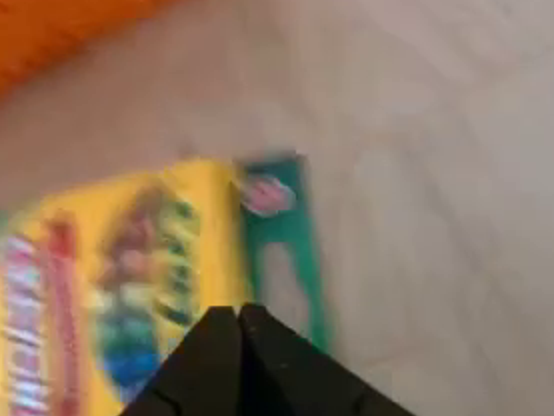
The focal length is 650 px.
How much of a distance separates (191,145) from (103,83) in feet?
0.110

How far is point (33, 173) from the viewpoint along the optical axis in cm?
17.7

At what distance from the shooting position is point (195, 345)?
0.288 feet

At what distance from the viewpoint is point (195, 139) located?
16.3 cm

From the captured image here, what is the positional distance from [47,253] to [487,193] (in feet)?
0.335

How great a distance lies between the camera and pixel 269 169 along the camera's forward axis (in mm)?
155

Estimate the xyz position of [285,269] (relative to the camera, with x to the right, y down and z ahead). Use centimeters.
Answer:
(0.1, 1.4, 15.1)

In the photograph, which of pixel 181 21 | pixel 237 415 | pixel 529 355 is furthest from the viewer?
pixel 181 21

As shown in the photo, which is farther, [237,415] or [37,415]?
[37,415]

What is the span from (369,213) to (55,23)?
88 mm

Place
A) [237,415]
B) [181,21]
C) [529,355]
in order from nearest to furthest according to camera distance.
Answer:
[237,415] < [529,355] < [181,21]

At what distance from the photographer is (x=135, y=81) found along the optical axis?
170mm

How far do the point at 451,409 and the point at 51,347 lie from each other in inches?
3.62

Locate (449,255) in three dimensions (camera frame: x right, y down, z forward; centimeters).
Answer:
(3.5, 1.0, 14.1)

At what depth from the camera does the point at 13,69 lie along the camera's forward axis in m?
0.167

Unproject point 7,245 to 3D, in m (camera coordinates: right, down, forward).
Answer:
(-0.072, 0.010, 0.163)

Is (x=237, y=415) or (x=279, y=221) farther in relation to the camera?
(x=279, y=221)

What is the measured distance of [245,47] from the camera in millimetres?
161

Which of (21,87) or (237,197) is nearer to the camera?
(237,197)

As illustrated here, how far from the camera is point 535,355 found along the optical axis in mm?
134

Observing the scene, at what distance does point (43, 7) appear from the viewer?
14.4cm
